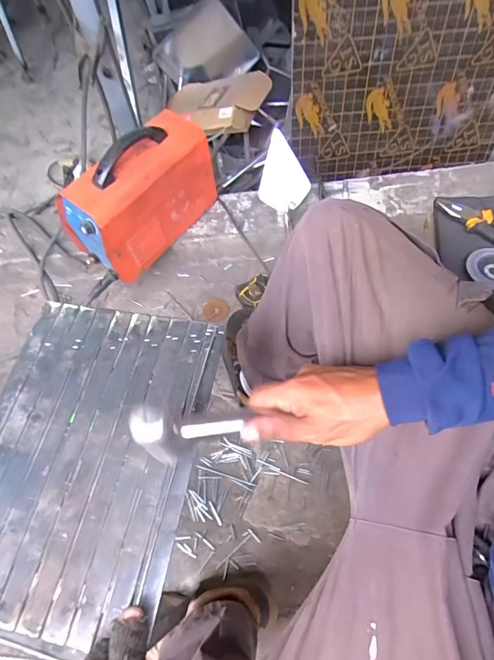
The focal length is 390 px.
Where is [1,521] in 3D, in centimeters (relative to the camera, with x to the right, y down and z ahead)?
(-25.5, 19.9, 40.8)

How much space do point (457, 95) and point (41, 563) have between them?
120.0 centimetres

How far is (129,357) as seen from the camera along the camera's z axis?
0.491 m

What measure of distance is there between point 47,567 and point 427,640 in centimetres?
34.3

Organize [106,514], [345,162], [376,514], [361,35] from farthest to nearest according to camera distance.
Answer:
[345,162] > [361,35] > [106,514] > [376,514]

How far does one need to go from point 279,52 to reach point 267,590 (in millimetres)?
1652

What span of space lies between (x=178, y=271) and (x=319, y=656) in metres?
0.846

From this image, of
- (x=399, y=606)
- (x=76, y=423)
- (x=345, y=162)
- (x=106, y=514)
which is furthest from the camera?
(x=345, y=162)

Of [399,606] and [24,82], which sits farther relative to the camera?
[24,82]

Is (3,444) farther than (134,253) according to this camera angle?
No

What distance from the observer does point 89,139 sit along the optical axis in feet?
5.482

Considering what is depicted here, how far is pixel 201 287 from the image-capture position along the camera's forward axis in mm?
997

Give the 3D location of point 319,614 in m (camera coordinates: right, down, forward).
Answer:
(0.060, 0.235, 0.325)

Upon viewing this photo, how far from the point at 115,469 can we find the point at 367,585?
0.887 ft

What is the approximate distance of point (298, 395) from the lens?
34.0 cm

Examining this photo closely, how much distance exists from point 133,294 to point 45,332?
487mm

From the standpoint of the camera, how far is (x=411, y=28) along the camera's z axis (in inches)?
32.76

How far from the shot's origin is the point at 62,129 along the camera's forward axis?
1710 millimetres

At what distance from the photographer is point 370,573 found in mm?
328

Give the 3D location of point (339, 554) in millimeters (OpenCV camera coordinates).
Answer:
(83, 202, 353)

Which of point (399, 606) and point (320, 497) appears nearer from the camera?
point (399, 606)

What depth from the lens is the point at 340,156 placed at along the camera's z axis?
1.043 m

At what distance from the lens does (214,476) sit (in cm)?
78.7
